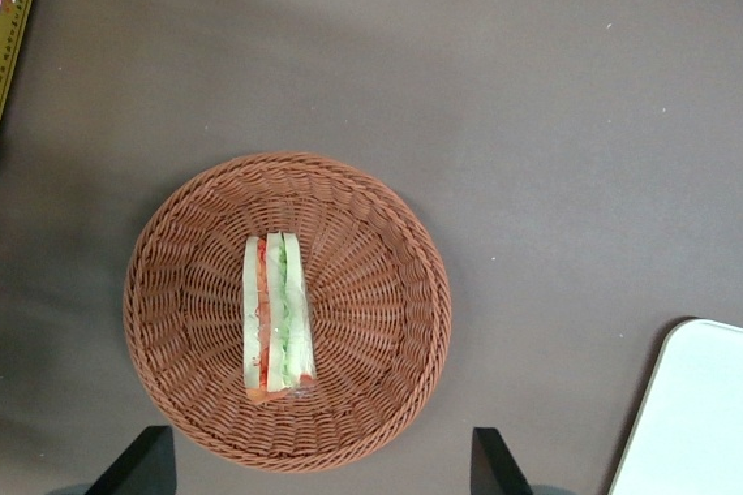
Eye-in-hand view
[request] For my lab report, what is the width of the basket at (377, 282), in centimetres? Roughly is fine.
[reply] 29 centimetres
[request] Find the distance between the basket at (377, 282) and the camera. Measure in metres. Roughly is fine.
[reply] 0.49 metres
